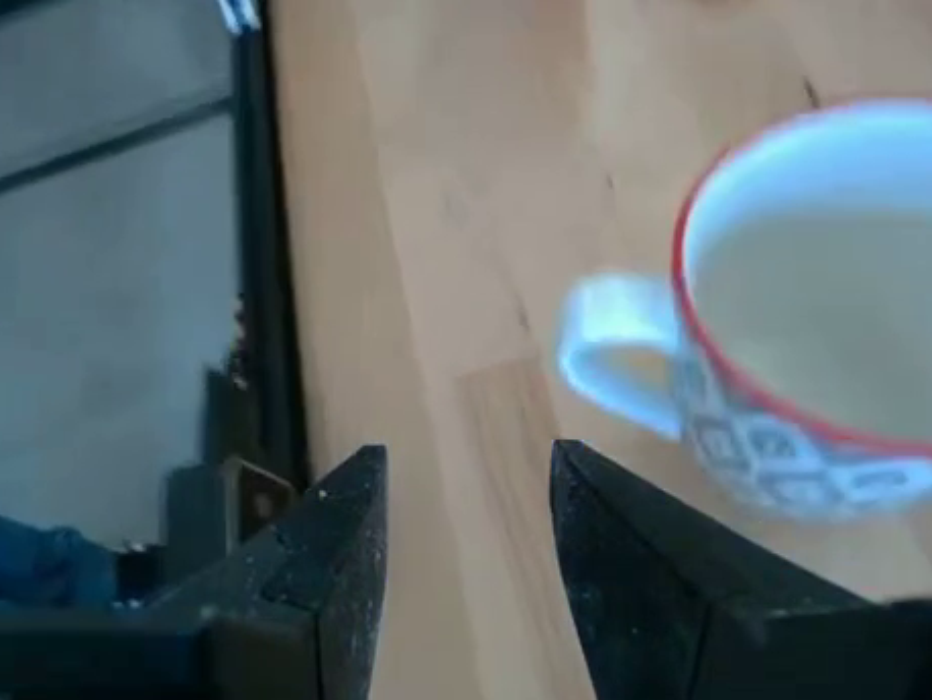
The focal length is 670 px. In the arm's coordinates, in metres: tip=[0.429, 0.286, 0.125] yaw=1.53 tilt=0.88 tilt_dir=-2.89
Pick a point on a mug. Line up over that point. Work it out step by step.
Mug: pixel (886, 226)
Going straight down, the gripper lands at: (565, 594)
Error right in the picture ≈ 0.092 m
Error up in the picture ≈ 0.069 m
Picture right, in the arm's axes = (cos(yaw), sin(yaw)) = (cos(1.53), sin(1.53)) = (0.041, 0.999)
Picture up, in the arm's axes = (-sin(yaw), cos(yaw)) = (-0.999, 0.041)
Move = error right × picture right + error up × picture up = 0.092 × (0.041, 0.999) + 0.069 × (-0.999, 0.041) = (-0.065, 0.095) m
Goal = tip + move = (0.429, 0.286) + (-0.065, 0.095) = (0.364, 0.381) m
Length of the move = √((-0.065)² + 0.095²) = 0.115 m
Already lined up (within 0.02 m)? 0.115 ≥ 0.02, so no
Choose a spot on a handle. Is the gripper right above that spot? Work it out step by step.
Handle: pixel (619, 308)
Going straight down, the gripper lands at: (565, 594)
Error right in the picture ≈ 0.029 m
Error up in the picture ≈ 0.051 m
Picture right, in the arm's axes = (cos(yaw), sin(yaw)) = (cos(1.53), sin(1.53)) = (0.041, 0.999)
Picture up, in the arm's axes = (-sin(yaw), cos(yaw)) = (-0.999, 0.041)
Move = error right × picture right + error up × picture up = 0.029 × (0.041, 0.999) + 0.051 × (-0.999, 0.041) = (-0.050, 0.031) m
Goal = tip + move = (0.429, 0.286) + (-0.050, 0.031) = (0.379, 0.317) m
Length of the move = √((-0.050)² + 0.031²) = 0.059 m
Lined up (within 0.02 m)? 0.059 ≥ 0.02, so no
